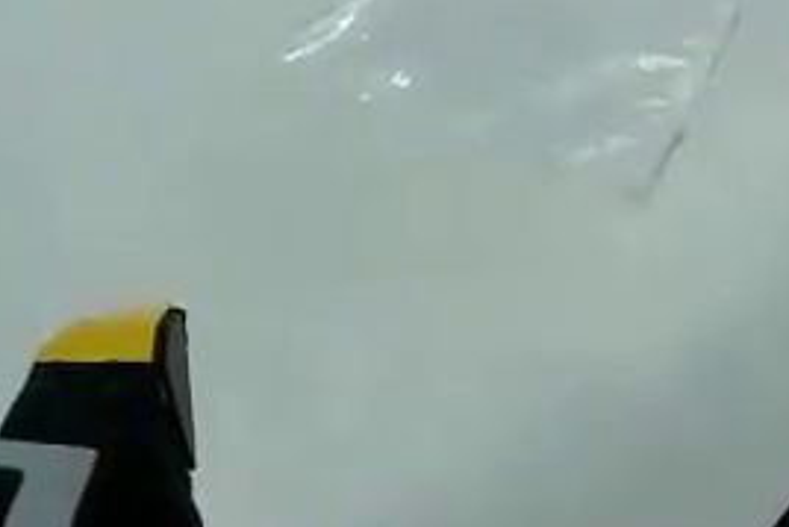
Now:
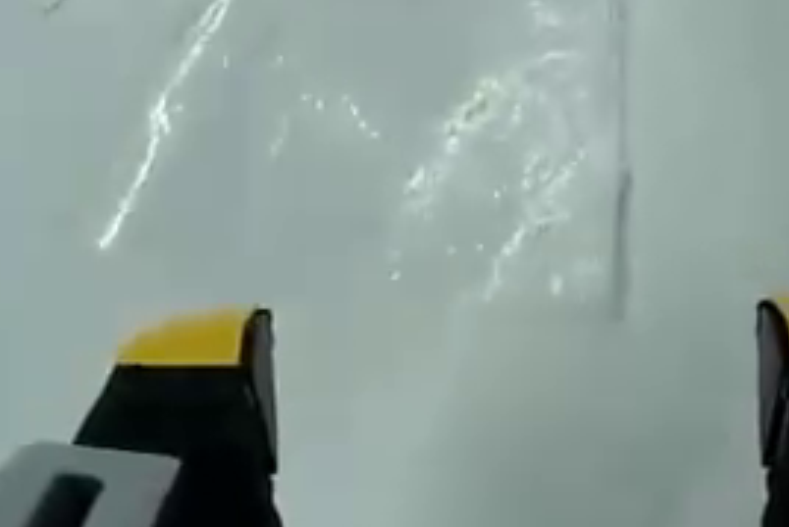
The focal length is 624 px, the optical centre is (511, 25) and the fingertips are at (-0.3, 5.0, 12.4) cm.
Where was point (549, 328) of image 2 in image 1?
[581, 212]
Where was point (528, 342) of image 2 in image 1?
[562, 224]
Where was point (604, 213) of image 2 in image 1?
[653, 155]
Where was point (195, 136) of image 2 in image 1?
[357, 44]
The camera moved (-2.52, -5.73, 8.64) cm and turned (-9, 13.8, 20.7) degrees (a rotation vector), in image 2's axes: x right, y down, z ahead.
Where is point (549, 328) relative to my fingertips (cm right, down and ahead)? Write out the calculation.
Match in image 1: (581, 212)
Lens distortion: too large to triangulate
Depth ≈ 17.1 cm
Right of the camera ≈ 1.1 cm
Down from the camera ≈ 9.1 cm
From the fingertips = (right, down, depth) − fingertips = (1.1, 9.1, 17.1) − (-0.3, 5.0, 12.4) = (1.4, 4.1, 4.7) cm
If I closed now, would that point be between the fingertips? no
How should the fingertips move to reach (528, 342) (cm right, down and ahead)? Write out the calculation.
Match in image 1: (562, 224)
Lens distortion: too large to triangulate
Depth ≈ 16.9 cm
Right of the camera ≈ 0.5 cm
Down from the camera ≈ 9.5 cm
From the fingertips = (right, down, depth) − fingertips = (0.5, 9.5, 16.9) − (-0.3, 5.0, 12.4) = (0.8, 4.5, 4.5) cm
If I closed now, would that point be between the fingertips? no
